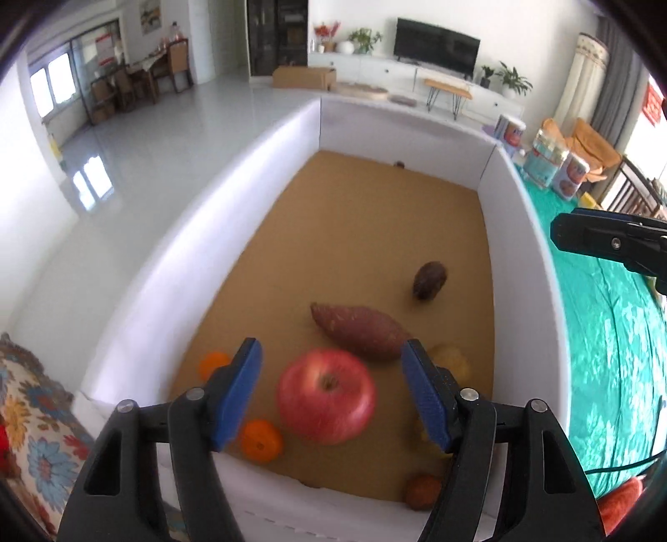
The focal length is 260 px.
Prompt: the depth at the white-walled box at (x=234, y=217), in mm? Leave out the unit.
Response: 232

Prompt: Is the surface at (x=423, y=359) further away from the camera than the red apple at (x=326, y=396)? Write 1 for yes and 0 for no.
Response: 0

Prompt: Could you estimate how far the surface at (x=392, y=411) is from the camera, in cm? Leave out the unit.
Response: 18.5

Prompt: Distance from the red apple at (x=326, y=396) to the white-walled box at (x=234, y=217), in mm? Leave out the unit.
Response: 182

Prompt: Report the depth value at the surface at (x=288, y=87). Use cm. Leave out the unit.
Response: 214.7

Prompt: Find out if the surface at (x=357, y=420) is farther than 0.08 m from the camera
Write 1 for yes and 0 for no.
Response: 1

